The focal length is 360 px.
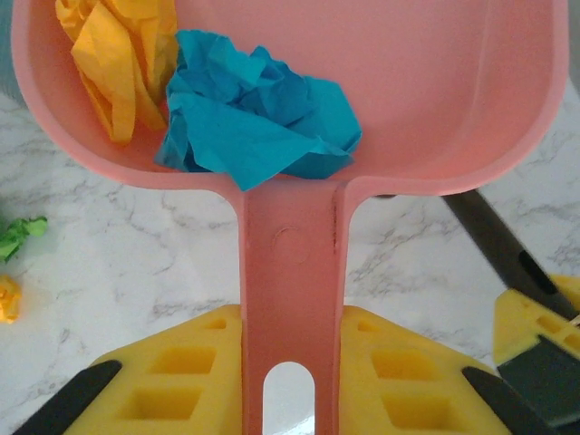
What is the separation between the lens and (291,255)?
8.6 cm

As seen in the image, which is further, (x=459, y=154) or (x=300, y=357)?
(x=459, y=154)

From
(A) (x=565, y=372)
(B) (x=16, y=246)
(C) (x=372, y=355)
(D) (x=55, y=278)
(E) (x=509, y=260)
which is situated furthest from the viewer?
(D) (x=55, y=278)

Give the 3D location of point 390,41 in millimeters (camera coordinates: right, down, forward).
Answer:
(35, -61, 123)

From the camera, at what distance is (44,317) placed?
12.90 inches

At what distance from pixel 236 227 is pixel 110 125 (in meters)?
0.265

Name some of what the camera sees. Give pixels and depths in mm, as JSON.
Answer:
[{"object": "blue scrap", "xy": [258, 122], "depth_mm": 88}, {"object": "orange scrap", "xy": [118, 54], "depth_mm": 92}]

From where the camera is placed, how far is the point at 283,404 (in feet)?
1.117

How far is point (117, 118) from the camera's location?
9.9cm

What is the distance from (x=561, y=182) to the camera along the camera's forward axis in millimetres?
418

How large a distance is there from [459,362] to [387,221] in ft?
1.066

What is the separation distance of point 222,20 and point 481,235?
182mm

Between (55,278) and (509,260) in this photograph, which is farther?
(55,278)

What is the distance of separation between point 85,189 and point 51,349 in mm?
152

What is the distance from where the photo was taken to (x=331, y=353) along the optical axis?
3.34 inches

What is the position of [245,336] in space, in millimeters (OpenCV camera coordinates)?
(-10, 29, 85)

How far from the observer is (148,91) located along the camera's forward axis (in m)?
0.103

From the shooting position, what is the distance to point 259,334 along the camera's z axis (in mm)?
85
